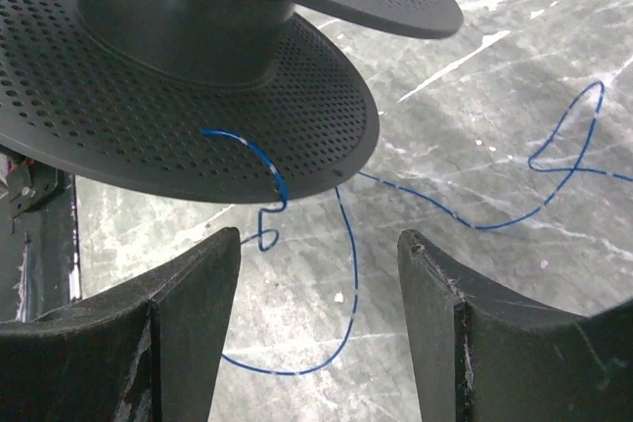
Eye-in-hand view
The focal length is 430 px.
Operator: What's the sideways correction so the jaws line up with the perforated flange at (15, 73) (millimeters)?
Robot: left by 87 millimeters
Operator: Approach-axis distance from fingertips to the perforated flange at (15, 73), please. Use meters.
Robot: ~0.020 meters
